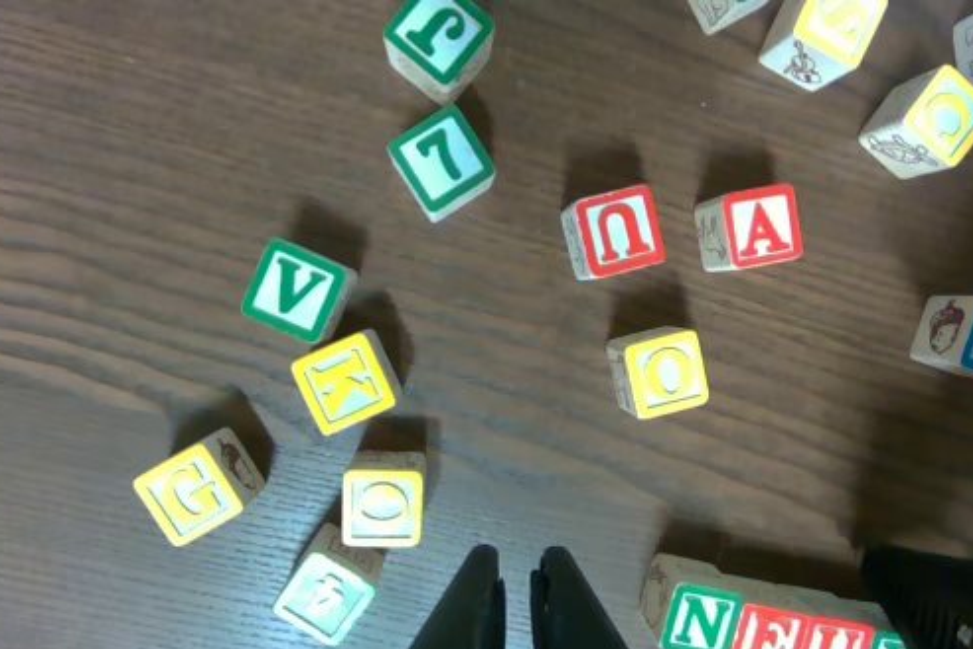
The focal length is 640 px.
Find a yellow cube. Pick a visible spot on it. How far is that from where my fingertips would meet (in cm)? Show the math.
Where the fingertips would meet: at (507, 582), depth ≈ 9.5 cm
Yellow cube: at (344, 375), depth ≈ 23.6 cm
Ahead = object depth − fingertip depth = 23.6 − 9.5 = 14.1 cm
Right of the fingertips ≈ -6.1 cm
Down from the fingertips ≈ -2.6 cm
Straight-line distance = √(ahead² + right² + down²) = √(14.1² + (-6.1)² + (-2.6)²) = 15.6 cm
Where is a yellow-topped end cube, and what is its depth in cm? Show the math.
Pixel: (656, 356)
Edges: (613, 382), (704, 362)
Size in pixels = √((704 − 613)² + (382 − 362)²) = 93 px
Actual size ≈ 3.6 cm
Distance from the camera = focal length × actual size / size in pixels = 640 × 3.6 / 93 = 24.8 cm
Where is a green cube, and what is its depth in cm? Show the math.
Pixel: (300, 287)
Edges: (256, 273), (339, 311)
Size in pixels = √((339 − 256)² + (311 − 273)²) = 91 px
Actual size ≈ 3.2 cm
Distance from the camera = focal length × actual size / size in pixels = 640 × 3.2 / 91 = 22.5 cm
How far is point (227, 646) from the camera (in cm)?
27.2
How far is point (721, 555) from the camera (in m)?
0.291
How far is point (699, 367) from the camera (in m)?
0.250
